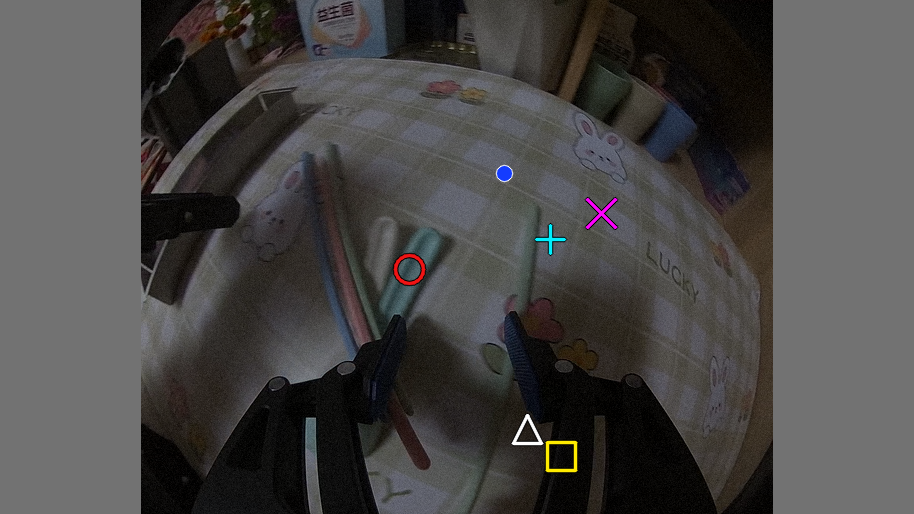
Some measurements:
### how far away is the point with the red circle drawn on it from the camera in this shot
14.6 cm

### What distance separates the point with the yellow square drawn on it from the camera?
4.0 cm

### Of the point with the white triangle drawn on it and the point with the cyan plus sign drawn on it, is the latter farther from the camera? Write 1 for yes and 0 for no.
1

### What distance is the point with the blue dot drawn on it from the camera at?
18.5 cm

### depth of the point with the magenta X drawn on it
17.8 cm

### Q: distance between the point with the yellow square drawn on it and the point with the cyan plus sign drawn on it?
14.4 cm

